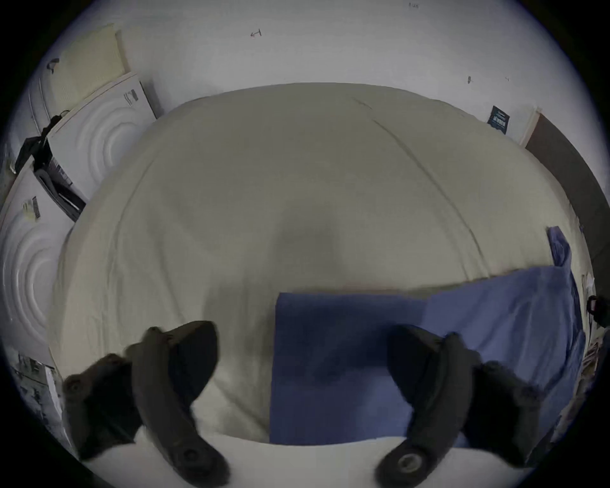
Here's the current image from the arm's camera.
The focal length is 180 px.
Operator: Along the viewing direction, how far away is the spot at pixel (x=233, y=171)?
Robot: 195mm.
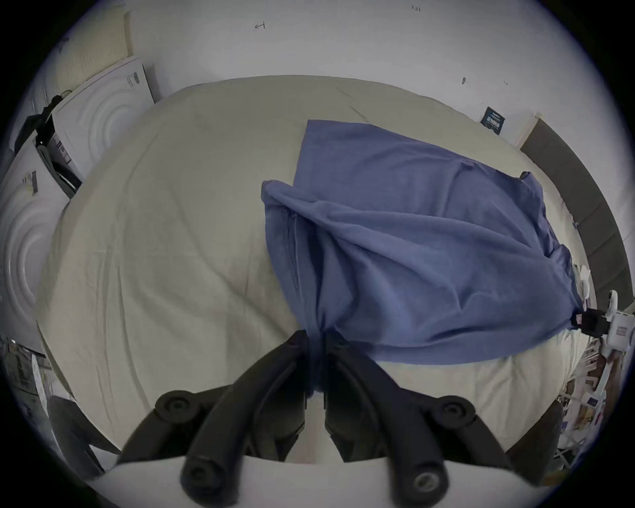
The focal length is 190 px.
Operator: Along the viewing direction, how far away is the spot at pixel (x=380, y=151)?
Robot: 228mm.
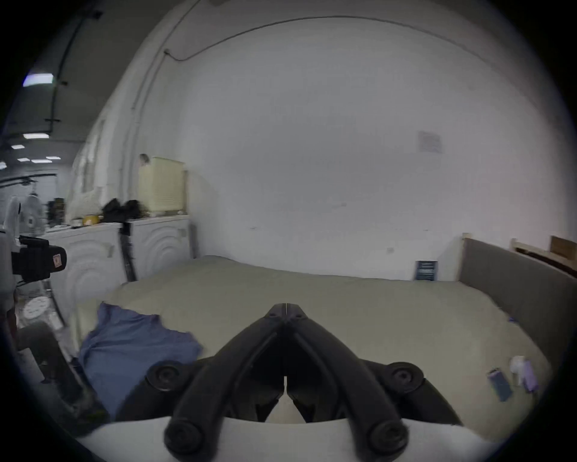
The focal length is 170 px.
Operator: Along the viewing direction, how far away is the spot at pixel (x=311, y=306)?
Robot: 694mm.
